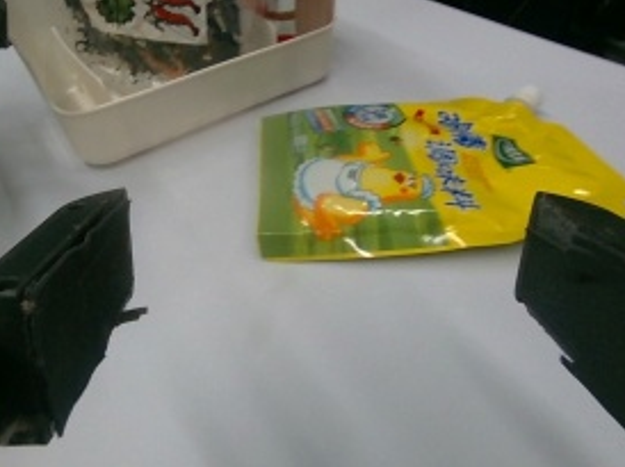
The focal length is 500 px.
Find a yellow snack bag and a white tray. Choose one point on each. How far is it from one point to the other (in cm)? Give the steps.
Yellow snack bag: pixel (395, 178), depth ≈ 28.2 cm
White tray: pixel (112, 124), depth ≈ 31.9 cm
Difference in the image plane ≈ 17.7 cm
Depth difference = 31.9 − 28.2 = 3.7 cm
Distance = √(difference in the image plane² + depth difference²) = √(17.7² + 3.7²) = 18.1 cm
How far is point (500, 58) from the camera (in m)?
0.425
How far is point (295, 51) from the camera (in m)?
0.371
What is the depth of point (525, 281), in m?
0.089
